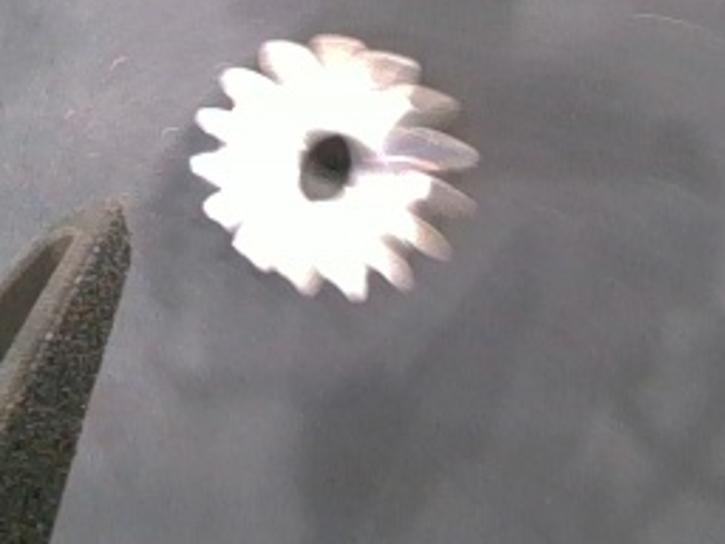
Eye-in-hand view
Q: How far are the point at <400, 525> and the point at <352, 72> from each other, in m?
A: 0.126 metres
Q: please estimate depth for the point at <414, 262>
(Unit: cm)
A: 21.7 centimetres
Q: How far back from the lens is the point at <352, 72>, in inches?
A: 6.7 inches
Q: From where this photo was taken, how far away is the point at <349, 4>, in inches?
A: 7.8 inches
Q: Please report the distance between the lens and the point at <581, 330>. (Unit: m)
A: 0.220 metres
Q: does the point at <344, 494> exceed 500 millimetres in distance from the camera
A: no
